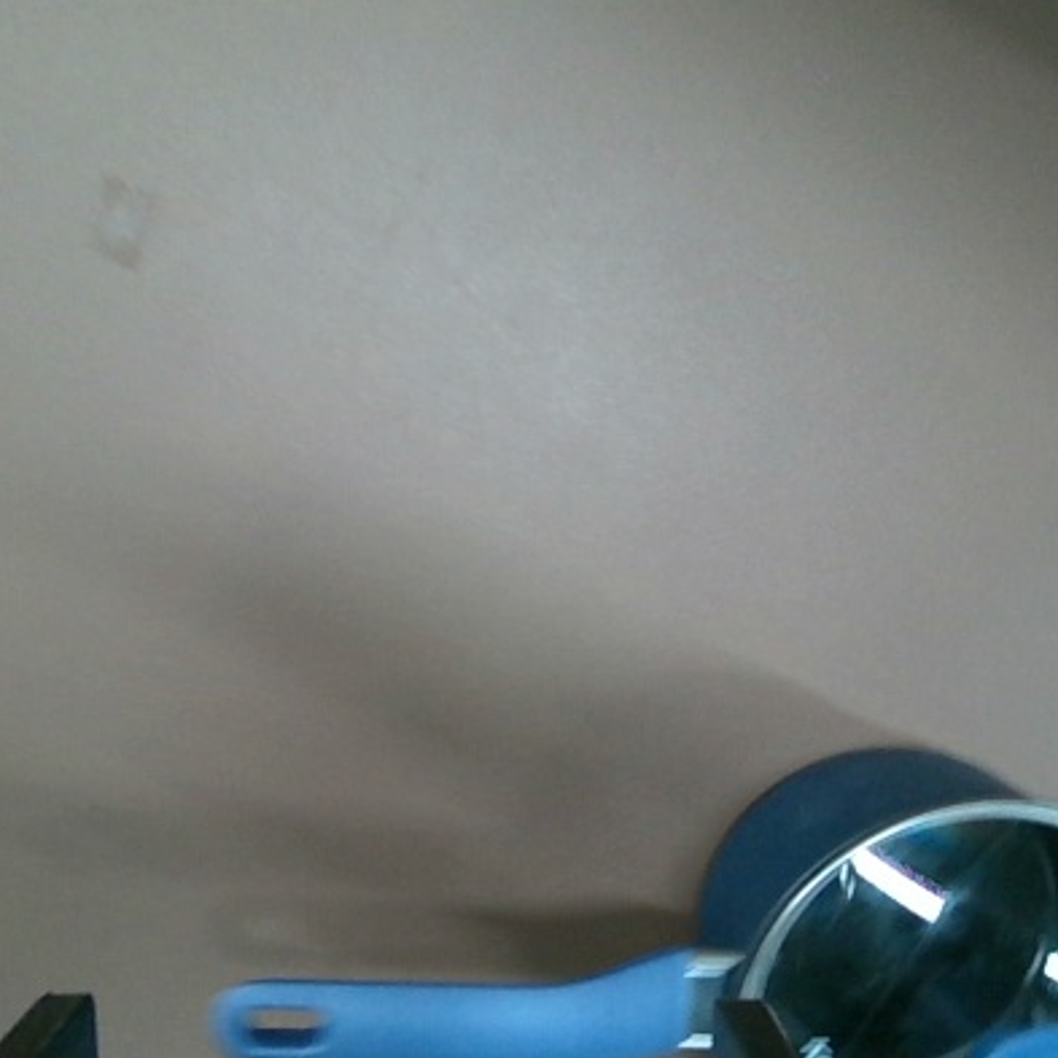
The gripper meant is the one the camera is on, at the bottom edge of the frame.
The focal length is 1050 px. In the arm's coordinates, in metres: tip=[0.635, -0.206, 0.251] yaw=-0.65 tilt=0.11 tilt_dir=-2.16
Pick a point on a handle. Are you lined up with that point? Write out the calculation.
Handle: at (467, 1018)
Where the gripper would land: (444, 648)
Error right in the picture ≈ 0.007 m
Error up in the picture ≈ -0.102 m
Picture right, in the arm's axes = (cos(yaw), sin(yaw)) = (cos(-0.65), sin(-0.65)) = (0.796, -0.605)
Picture up, in the arm's axes = (-sin(yaw), cos(yaw)) = (0.605, 0.796)
Move = error right × picture right + error up × picture up = 0.007 × (0.796, -0.605) + (-0.102) × (0.605, 0.796) = (-0.056, -0.085) m
New position = tip + move = (0.635, -0.206) + (-0.056, -0.085) = (0.579, -0.291) m
Distance to move = √((-0.056)² + (-0.085)²) = 0.102 m
Lined up (within 0.02 m)? 0.102 ≥ 0.02, so no
